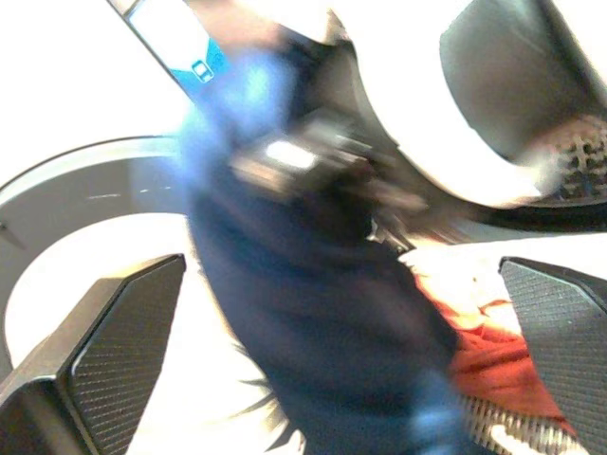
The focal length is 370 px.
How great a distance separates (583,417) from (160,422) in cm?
40.8

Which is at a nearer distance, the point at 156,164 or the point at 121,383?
the point at 121,383

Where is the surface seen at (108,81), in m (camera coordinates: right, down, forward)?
(-0.165, -0.130, 0.318)

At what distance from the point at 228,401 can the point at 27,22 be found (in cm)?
38.4

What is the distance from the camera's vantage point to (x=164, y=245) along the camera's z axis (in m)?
0.312

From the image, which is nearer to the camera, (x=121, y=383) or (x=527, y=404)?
(x=121, y=383)

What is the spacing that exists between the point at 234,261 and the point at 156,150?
0.181 metres

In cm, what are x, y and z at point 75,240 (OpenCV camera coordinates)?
(-18.4, 0.7, 30.3)

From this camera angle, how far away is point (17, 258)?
301 millimetres

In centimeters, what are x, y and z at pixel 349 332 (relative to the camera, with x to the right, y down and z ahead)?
(2.1, 4.4, 16.1)

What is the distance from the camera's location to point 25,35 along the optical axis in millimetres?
296

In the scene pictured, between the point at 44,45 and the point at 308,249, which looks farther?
the point at 44,45

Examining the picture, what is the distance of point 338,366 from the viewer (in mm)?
164

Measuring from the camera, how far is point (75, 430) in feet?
0.210

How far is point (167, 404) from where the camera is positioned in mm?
382

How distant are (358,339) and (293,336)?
2.8cm

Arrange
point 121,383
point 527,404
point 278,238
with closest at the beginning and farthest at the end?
point 121,383
point 278,238
point 527,404

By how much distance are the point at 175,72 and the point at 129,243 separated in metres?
0.152

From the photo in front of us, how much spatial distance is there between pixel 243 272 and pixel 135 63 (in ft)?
0.844

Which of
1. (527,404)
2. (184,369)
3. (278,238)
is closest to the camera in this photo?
(278,238)

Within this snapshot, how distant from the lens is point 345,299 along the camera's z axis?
15.6 cm

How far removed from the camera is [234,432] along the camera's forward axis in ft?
1.276

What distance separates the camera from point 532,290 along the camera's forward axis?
9.1cm
